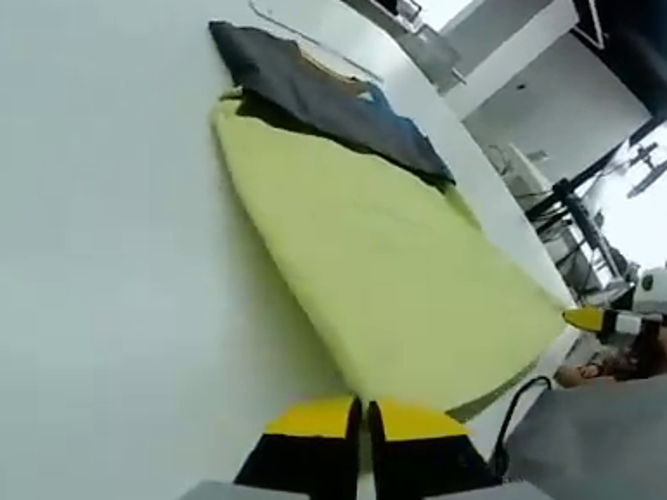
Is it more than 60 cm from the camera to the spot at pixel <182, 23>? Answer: Nope
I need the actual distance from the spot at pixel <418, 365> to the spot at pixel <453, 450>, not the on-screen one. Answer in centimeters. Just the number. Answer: 11.6
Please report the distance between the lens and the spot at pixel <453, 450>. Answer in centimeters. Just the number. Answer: 7.8
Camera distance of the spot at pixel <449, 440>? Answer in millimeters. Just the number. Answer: 84
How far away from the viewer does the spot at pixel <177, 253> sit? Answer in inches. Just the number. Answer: 6.4
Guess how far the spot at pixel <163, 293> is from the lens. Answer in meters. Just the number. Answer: 0.147
